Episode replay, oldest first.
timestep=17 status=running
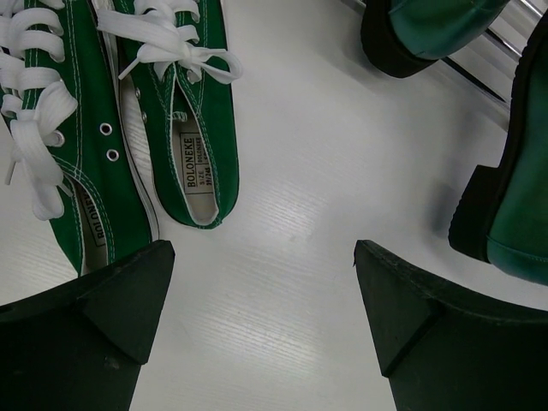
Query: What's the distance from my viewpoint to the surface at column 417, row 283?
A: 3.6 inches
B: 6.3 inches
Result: A
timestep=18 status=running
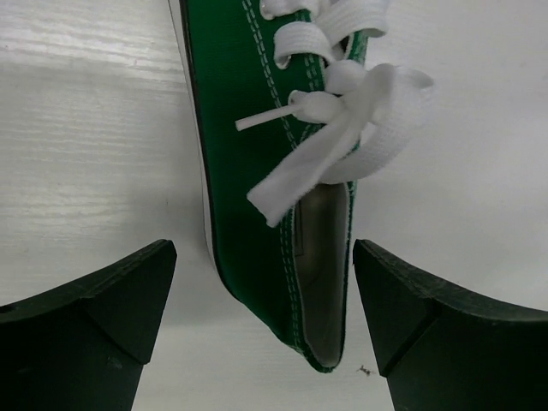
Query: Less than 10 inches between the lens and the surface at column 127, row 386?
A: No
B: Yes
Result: B
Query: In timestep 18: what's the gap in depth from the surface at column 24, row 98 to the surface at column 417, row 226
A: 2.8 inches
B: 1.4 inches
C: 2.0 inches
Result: A
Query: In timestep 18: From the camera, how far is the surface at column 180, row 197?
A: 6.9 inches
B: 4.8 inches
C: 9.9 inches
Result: A
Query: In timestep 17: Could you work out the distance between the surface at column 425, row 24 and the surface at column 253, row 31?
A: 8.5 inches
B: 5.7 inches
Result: B
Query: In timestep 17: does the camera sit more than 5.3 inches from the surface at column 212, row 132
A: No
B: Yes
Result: B
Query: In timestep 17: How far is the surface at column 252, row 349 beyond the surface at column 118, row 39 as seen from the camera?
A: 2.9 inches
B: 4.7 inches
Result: A
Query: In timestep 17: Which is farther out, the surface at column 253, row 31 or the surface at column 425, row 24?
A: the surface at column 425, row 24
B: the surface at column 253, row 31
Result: B
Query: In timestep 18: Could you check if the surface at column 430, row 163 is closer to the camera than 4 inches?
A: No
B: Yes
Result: A
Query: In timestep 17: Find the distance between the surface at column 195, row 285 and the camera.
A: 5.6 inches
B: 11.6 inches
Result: B
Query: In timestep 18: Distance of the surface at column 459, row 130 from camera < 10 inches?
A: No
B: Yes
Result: B
